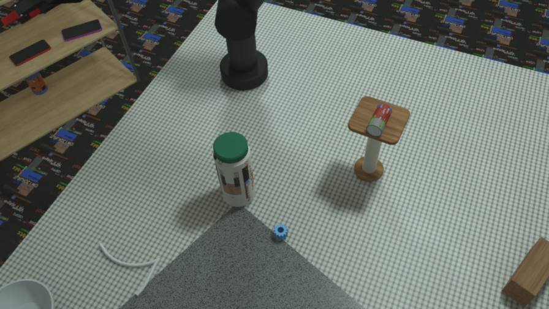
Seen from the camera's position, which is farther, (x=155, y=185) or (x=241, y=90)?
(x=241, y=90)

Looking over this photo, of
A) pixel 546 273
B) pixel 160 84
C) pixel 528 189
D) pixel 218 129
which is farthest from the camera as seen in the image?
pixel 160 84

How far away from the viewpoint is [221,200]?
916 millimetres

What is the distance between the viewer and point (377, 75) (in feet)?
3.581

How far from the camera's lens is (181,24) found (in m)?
2.402

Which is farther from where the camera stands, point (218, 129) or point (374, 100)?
point (218, 129)

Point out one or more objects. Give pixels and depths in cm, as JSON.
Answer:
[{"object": "gear", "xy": [280, 229], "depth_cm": 86.6}, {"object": "battery", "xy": [379, 119], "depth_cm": 78.5}, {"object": "block", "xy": [529, 274], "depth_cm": 76.2}]

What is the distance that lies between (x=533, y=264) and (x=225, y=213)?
0.516 metres

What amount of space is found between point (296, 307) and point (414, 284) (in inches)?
7.81

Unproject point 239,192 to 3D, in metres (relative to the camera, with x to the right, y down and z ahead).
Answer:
(-0.061, 0.067, 0.861)

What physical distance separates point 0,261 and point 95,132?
59.7 cm

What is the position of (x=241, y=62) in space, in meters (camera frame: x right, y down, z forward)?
(-0.069, -0.194, 1.037)

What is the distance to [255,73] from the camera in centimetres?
106.0

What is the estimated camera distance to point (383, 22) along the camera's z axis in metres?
2.356

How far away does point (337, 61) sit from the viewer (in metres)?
1.123

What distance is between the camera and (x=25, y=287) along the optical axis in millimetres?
804

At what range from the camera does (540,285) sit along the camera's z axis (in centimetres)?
75.1

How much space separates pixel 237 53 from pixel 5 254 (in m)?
1.232
